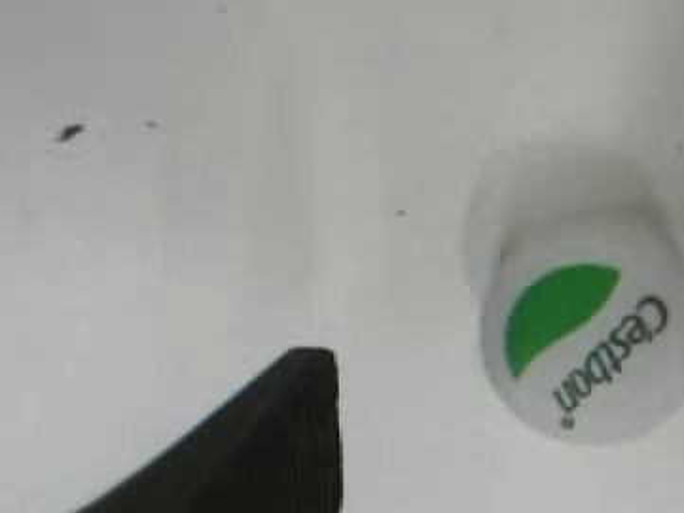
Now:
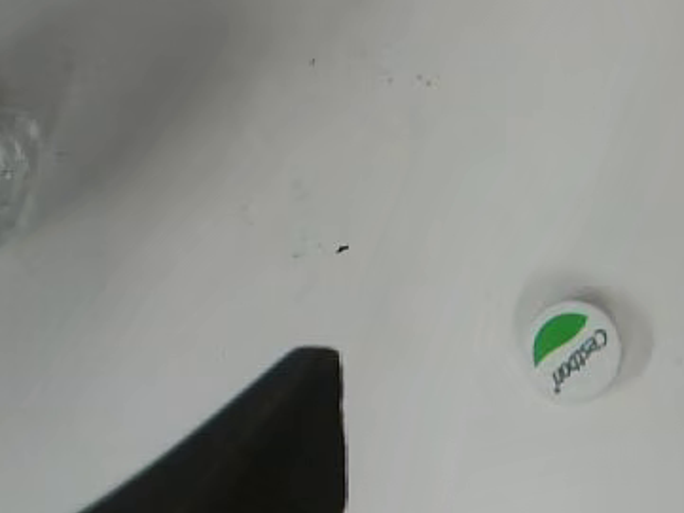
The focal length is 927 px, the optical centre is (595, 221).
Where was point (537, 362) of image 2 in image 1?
[515, 366]
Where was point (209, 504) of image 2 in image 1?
on the gripper
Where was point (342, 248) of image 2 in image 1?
[74, 129]
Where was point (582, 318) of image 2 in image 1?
[608, 278]
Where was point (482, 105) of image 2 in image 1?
out of view
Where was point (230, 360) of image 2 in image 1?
out of view
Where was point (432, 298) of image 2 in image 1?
[286, 218]
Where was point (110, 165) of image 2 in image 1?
out of view
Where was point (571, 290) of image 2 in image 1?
[578, 186]
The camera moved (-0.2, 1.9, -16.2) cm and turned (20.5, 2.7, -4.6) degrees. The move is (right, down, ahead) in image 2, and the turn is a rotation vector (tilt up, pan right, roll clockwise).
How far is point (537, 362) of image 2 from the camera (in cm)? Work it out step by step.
Same point in image 1: (515, 366)
Lens distortion: small
With the camera's turn undone = (515, 366) rotated by (-20.5, -2.7, 4.6) degrees = (429, 735)
Disparity in y = 735 - 362 = 373 px
Pixels from centre = 735 - 221 = 514 px
Depth = (focal length * move down - pixels from centre * move ahead) / disparity = (927 * 1.9 - 514 * (-16.2)) / 373 = (1761.3 - (-8326.8)) / 373 = 10088.1 / 373 = 27.0 cm
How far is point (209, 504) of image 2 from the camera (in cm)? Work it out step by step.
Same point in image 1: it moves with the camera, so can't triangulate
Estimated depth: about 8.3 cm
